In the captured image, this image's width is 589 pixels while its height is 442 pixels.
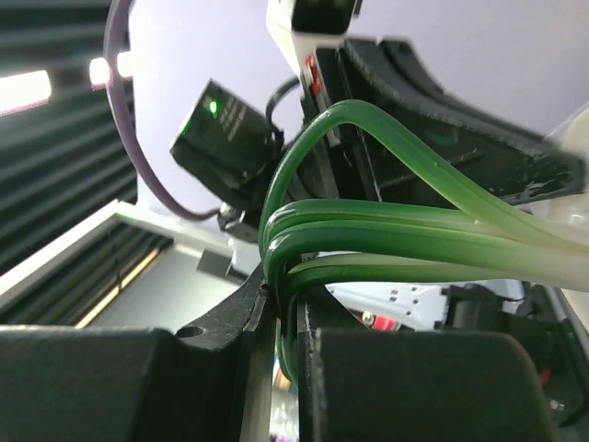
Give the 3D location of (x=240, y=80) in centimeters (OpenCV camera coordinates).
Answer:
(-11.8, -26.8, 69.6)

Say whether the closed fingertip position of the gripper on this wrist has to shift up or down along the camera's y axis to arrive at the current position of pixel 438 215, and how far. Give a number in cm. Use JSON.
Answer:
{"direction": "up", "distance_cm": 2.0}

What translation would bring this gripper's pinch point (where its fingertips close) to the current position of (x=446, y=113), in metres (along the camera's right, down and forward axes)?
(0.069, -0.065, 0.010)

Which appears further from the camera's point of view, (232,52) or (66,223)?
(66,223)

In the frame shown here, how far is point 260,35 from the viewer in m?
0.641

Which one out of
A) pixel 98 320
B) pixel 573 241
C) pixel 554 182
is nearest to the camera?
pixel 573 241

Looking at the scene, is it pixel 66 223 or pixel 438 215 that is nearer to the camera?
pixel 438 215

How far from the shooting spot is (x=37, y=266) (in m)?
0.790

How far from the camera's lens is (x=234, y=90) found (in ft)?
2.332

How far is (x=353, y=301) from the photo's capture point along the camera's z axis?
51.0 centimetres

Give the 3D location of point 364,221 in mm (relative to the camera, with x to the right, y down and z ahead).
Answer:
(16, 1, 94)

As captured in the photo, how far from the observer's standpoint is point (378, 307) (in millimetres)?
497

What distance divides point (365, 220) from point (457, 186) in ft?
0.088

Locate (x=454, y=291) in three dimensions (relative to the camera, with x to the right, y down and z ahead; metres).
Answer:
(0.203, 0.096, 0.479)

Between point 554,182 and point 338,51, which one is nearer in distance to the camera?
point 554,182

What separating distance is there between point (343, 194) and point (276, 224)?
9.2 cm

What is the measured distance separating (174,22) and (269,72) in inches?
8.13

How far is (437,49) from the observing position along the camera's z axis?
59.2cm

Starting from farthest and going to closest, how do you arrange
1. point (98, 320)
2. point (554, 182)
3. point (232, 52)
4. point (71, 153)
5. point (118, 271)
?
point (118, 271) > point (98, 320) > point (71, 153) > point (232, 52) > point (554, 182)

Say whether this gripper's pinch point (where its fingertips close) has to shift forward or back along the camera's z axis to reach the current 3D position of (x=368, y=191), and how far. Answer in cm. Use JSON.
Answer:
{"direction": "forward", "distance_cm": 3.7}

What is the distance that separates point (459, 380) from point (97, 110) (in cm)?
354.7

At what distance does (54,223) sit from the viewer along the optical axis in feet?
9.616

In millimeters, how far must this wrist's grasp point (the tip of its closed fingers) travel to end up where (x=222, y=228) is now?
187

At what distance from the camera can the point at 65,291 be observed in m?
3.063

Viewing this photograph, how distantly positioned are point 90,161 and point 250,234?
331.6 cm

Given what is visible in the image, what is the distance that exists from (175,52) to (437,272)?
761mm

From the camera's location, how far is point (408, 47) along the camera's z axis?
0.203 m
